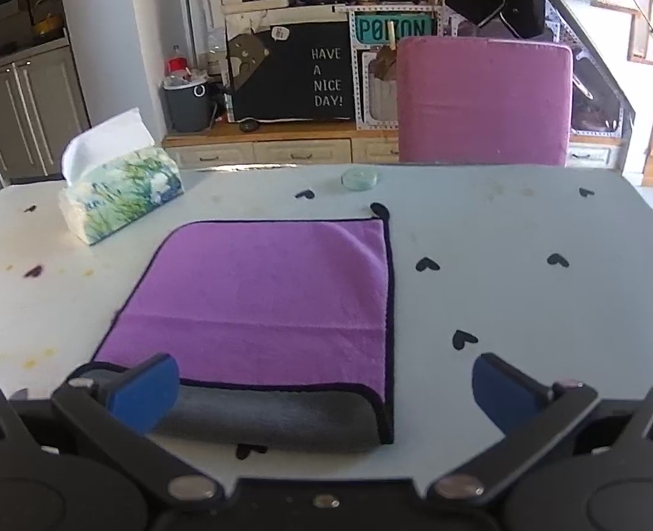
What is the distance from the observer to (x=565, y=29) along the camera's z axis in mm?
1622

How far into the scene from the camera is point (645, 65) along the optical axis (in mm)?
1642

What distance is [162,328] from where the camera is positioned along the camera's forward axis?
1.454ft

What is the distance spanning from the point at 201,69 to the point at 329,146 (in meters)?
0.91

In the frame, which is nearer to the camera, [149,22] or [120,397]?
[120,397]

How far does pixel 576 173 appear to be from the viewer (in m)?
0.64

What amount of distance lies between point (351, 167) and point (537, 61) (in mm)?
1376

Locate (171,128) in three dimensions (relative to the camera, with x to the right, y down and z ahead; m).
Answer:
(-0.837, -0.736, 2.276)

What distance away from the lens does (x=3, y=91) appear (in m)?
2.07

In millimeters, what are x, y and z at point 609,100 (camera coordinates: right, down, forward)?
(1396, -794, 1809)

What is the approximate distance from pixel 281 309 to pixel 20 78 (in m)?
2.57

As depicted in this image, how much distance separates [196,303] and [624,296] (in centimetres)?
46.8

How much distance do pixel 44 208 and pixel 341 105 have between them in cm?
164.5

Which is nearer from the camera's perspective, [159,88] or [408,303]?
[408,303]

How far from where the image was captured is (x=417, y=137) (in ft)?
5.81

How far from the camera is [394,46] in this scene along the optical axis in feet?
5.93

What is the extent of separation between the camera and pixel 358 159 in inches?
85.46

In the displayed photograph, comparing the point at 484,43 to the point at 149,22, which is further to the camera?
the point at 149,22

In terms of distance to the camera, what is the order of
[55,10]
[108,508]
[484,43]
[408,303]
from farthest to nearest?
1. [55,10]
2. [484,43]
3. [408,303]
4. [108,508]

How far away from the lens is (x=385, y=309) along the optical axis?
1.452 feet

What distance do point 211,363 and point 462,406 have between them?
225mm

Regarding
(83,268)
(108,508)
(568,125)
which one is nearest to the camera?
(108,508)

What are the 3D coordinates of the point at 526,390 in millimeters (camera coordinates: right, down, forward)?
(46, 29, 96)
